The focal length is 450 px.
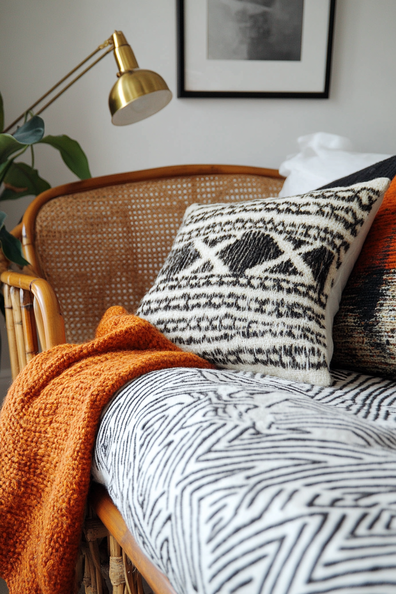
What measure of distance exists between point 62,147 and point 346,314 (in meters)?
0.88

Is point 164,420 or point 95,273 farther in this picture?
point 95,273

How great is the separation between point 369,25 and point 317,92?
0.97ft

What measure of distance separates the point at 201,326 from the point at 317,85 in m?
1.23

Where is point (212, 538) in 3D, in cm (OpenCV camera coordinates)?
(1, 18, 33)

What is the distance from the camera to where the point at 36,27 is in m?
1.41

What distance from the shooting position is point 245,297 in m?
0.69

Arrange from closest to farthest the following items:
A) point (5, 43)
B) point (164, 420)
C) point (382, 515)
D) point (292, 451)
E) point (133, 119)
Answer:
point (382, 515)
point (292, 451)
point (164, 420)
point (133, 119)
point (5, 43)

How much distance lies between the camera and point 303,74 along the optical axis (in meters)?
1.54

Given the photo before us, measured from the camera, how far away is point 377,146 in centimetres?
168

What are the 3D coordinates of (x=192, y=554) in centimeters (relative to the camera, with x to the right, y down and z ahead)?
(0, 20, 35)

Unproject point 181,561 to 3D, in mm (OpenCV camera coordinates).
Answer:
(-13, 214, 364)

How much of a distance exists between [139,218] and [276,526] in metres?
1.02

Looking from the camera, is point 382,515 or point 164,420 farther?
point 164,420

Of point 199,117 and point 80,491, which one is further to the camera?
point 199,117

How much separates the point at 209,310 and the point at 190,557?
406 millimetres

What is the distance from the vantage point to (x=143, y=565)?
0.48 meters

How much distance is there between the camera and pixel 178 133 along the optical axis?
1.55m

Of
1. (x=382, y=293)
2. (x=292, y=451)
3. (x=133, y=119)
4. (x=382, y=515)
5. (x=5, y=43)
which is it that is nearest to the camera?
(x=382, y=515)

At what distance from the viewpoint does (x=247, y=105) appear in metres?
1.56

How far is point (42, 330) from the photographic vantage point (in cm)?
80

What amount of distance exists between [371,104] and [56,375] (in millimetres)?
1522

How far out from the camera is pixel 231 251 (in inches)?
29.1
